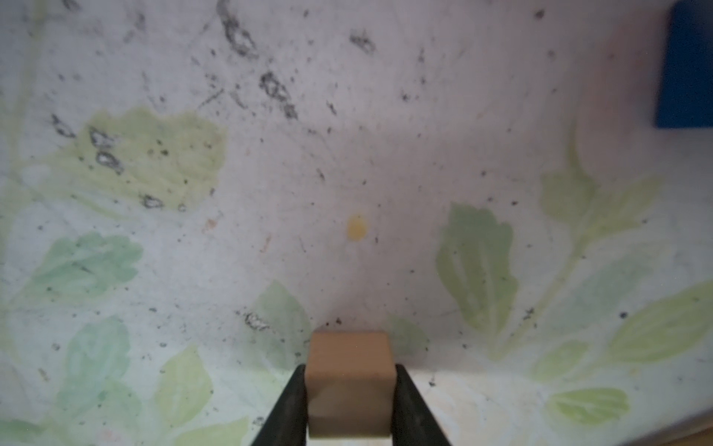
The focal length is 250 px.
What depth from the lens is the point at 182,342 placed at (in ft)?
0.321

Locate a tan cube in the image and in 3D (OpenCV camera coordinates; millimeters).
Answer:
(349, 359), at (0, 39, 85)

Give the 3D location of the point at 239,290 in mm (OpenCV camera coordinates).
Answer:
(-40, 18, 91)

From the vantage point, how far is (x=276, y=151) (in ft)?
0.248

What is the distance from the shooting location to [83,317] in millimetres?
94

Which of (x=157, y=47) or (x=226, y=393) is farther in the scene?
(x=226, y=393)

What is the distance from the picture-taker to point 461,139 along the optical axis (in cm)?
7.5

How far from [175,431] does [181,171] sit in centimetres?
11.2

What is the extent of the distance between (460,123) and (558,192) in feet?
0.131

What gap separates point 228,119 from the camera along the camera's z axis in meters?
0.073

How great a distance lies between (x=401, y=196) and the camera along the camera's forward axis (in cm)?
8.1

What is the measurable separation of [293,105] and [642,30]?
0.096 m

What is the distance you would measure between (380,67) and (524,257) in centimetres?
7.6

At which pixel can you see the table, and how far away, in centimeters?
(347, 154), 7.6 centimeters

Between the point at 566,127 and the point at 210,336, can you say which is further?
the point at 210,336

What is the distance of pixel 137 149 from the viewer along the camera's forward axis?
0.075 meters

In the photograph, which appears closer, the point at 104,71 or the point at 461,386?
the point at 104,71

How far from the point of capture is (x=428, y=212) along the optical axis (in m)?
0.083

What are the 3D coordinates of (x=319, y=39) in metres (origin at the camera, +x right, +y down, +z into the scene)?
(-0.008, -0.049, 0.067)
